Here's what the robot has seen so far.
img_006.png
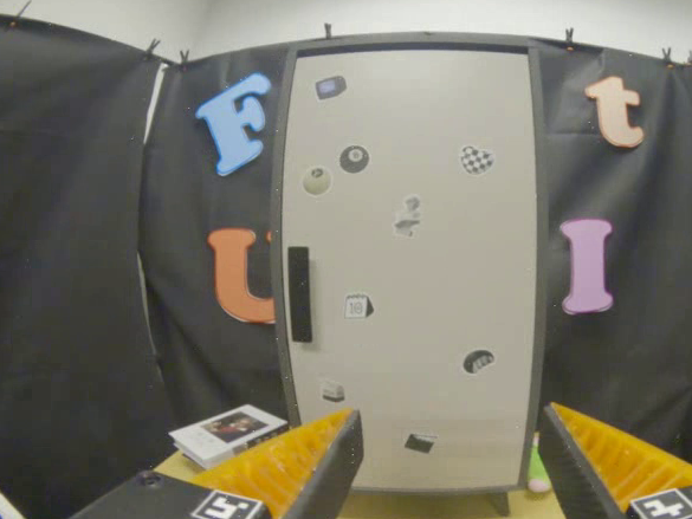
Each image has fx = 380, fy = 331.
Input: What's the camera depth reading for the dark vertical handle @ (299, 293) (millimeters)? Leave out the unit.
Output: 580
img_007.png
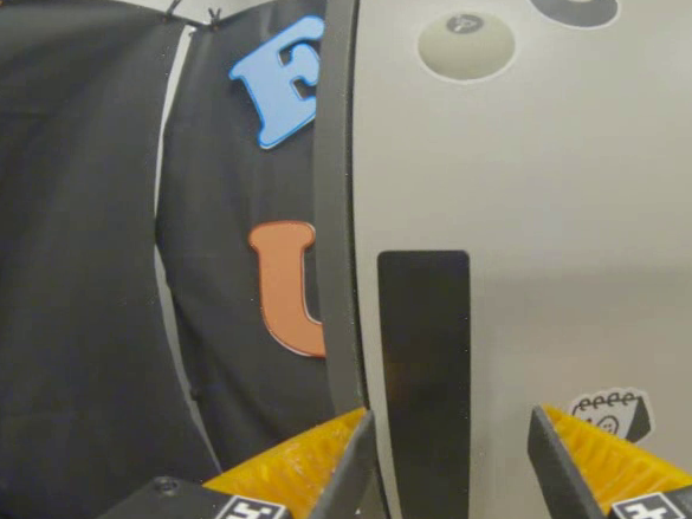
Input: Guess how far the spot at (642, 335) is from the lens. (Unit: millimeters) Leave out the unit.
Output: 145
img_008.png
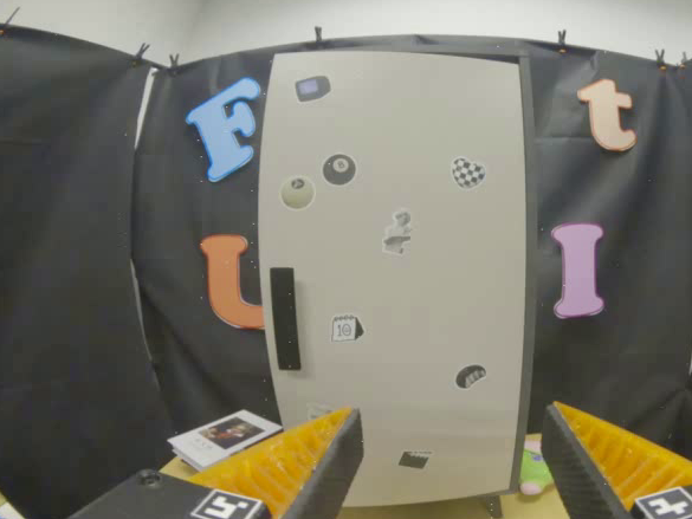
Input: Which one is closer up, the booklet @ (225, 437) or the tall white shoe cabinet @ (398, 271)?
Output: tall white shoe cabinet
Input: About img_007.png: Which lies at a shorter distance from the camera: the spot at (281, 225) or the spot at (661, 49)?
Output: spot at (661, 49)
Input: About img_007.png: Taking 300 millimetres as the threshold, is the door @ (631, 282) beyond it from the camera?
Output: No
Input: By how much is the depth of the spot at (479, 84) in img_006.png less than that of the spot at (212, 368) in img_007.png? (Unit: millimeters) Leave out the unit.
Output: 383
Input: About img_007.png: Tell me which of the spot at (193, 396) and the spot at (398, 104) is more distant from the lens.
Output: spot at (193, 396)
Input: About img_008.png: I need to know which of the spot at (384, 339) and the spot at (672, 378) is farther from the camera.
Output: spot at (672, 378)
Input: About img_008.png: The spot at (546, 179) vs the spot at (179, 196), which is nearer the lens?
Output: spot at (546, 179)
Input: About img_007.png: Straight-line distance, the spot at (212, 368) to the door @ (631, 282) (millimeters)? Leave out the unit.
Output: 938
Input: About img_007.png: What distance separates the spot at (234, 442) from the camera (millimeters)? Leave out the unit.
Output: 894
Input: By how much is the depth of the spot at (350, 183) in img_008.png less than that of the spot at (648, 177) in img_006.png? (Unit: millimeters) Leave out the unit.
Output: 380
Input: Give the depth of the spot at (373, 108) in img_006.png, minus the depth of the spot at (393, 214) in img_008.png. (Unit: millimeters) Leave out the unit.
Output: 77
